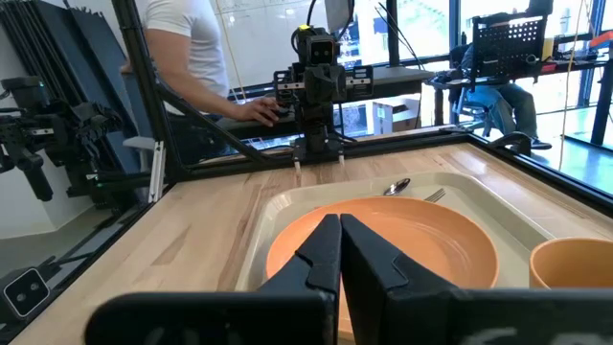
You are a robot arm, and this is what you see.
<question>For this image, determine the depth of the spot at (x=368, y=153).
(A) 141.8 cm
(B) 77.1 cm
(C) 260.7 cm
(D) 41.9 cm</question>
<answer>B</answer>
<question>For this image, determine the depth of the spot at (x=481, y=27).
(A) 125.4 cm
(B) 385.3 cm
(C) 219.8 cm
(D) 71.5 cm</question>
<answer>C</answer>
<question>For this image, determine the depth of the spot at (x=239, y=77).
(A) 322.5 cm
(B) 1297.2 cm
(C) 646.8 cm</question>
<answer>A</answer>
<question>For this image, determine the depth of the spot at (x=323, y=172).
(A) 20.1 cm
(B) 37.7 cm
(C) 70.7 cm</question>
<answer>C</answer>
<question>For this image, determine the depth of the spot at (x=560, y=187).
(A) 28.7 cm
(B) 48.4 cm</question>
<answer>B</answer>
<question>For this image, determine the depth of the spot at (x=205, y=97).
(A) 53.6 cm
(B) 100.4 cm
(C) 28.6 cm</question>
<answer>B</answer>
